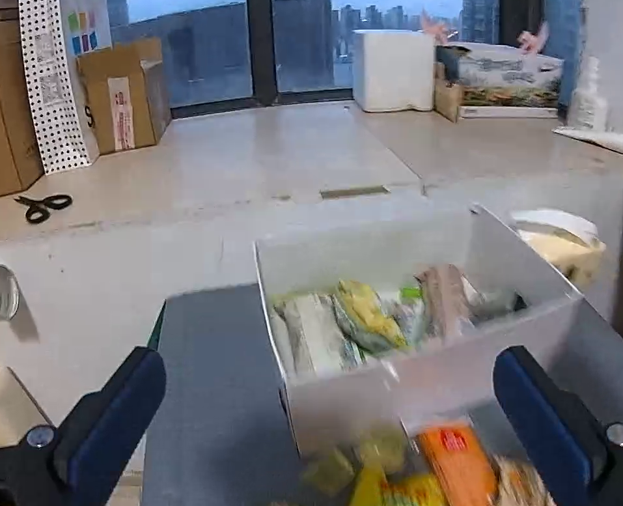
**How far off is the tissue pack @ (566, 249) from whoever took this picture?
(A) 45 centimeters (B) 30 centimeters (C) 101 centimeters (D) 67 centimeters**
(A)

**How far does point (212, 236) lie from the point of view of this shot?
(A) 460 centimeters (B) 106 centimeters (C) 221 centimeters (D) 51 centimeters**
(D)

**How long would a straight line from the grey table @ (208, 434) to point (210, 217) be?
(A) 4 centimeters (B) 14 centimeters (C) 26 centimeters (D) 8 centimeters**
(C)

